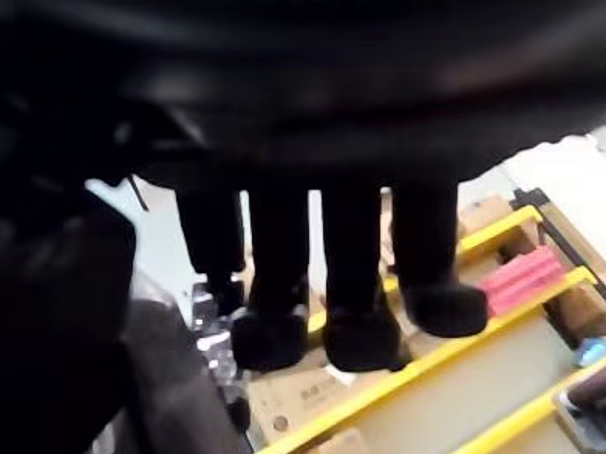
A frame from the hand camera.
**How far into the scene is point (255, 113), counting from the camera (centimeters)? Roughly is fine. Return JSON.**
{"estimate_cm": 6}

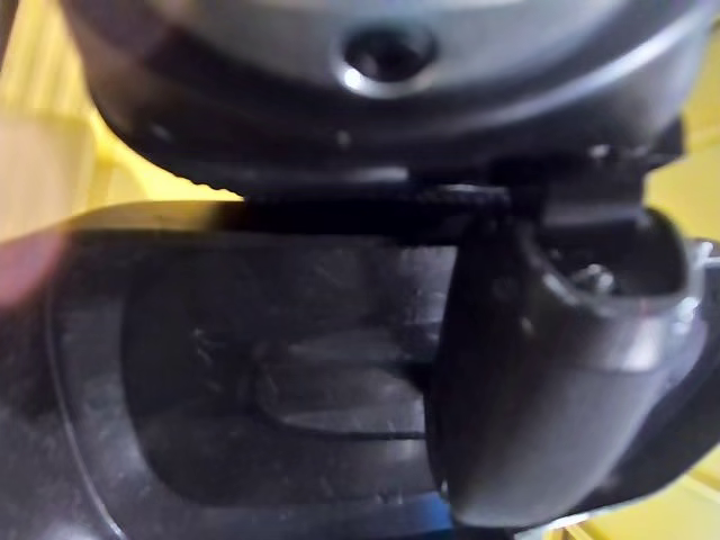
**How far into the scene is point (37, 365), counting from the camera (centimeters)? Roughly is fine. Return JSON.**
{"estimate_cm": 8}

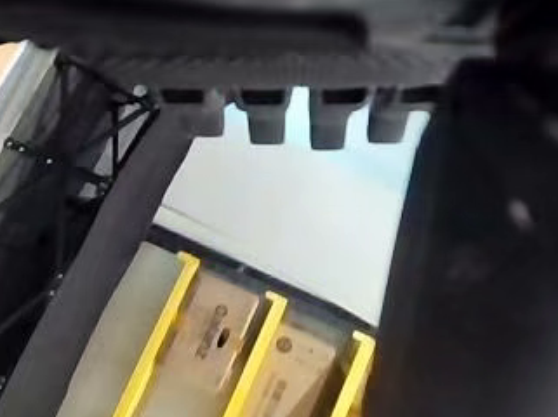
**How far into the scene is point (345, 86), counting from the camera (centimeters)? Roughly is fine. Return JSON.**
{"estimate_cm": 8}

